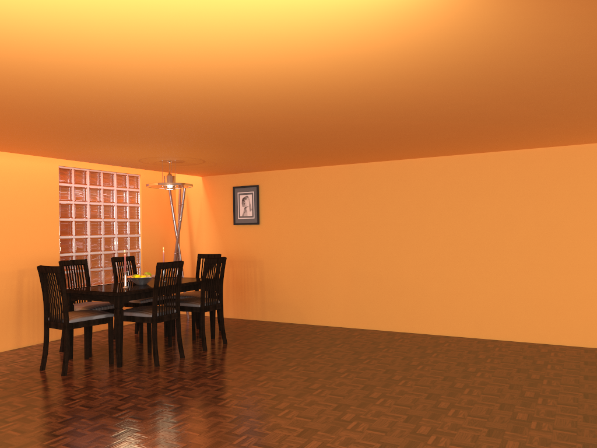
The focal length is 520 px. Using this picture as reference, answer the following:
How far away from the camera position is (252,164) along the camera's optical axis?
5.28 meters

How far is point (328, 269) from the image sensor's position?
5535 millimetres

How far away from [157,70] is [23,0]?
2.30 feet

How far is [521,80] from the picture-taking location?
2429mm

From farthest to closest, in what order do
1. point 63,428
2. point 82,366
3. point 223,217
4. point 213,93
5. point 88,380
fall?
point 223,217 > point 82,366 > point 88,380 > point 63,428 > point 213,93

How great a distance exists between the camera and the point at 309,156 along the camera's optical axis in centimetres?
477

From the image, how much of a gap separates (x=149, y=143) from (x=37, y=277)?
6.51 ft

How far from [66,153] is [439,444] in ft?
12.0

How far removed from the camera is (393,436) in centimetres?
257

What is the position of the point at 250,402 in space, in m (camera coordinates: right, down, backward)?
(-0.29, 1.07, -3.11)

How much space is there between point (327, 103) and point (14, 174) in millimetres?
3372

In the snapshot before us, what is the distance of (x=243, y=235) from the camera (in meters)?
6.07

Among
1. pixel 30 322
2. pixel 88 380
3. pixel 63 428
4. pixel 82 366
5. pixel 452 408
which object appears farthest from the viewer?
pixel 30 322

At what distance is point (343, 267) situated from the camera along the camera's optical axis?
5.45 metres

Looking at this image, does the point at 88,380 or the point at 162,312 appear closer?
the point at 88,380

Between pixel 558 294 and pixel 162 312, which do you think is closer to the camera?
pixel 162 312

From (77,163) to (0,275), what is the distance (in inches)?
53.1

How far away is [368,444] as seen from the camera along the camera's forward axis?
8.13 ft

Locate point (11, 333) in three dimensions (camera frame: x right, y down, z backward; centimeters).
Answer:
(-259, 99, -467)

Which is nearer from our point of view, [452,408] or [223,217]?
[452,408]

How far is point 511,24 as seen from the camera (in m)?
1.75

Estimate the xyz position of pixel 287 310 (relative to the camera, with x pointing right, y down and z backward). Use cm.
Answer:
(-13, 96, -579)

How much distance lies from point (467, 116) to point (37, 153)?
3.43 m
